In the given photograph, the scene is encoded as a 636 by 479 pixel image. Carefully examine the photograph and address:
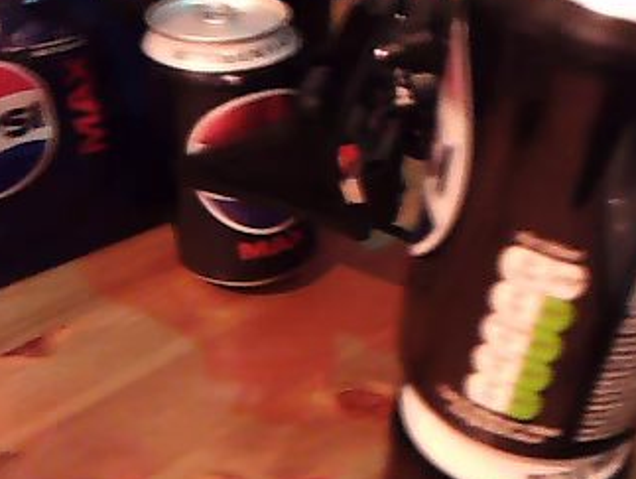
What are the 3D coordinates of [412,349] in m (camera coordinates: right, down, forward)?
(0.021, 0.024, 0.197)

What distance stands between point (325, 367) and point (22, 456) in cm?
11.9

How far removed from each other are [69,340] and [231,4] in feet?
0.50

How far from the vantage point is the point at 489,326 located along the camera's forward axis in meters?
0.17

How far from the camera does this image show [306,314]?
1.337 feet

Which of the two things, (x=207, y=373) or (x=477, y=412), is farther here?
(x=207, y=373)

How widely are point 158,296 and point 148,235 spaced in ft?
0.15

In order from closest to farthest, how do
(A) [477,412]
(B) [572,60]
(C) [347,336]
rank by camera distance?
1. (B) [572,60]
2. (A) [477,412]
3. (C) [347,336]

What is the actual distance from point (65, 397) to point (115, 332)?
4.0 centimetres

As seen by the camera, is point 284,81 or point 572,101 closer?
point 572,101

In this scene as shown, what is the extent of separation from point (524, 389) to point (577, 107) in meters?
0.06

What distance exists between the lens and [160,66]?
1.188ft

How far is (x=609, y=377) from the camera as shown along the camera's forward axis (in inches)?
6.68

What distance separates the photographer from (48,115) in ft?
1.29

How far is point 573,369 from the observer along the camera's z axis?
168 millimetres

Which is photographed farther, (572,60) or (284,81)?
(284,81)

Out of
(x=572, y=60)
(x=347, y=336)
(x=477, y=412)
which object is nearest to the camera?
(x=572, y=60)

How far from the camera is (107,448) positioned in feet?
1.12

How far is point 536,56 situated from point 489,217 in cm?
3.2

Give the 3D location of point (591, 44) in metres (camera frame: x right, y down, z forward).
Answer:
(0.041, -0.030, 0.134)

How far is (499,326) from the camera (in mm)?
169

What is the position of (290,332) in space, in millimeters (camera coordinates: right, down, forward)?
(-12, 41, 397)

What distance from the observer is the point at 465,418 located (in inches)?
7.32
